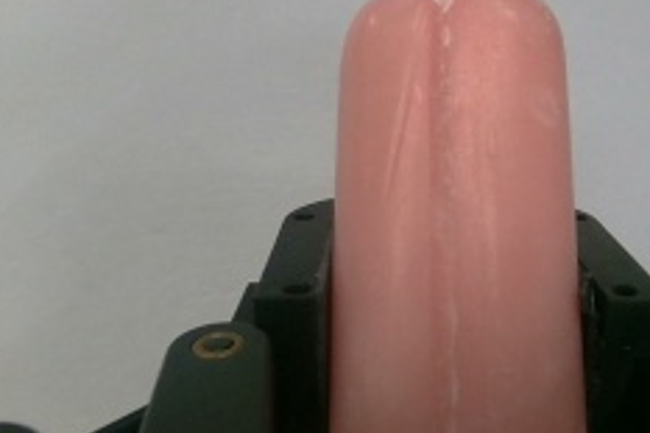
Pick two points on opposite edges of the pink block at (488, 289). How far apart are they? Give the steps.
Real size ≈ 3.4 cm
Opposite edges: (333, 289), (576, 289)
Size in pixels = 576 - 333 = 243 px
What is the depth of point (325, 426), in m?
0.086
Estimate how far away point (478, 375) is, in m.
0.076
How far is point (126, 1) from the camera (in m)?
0.166
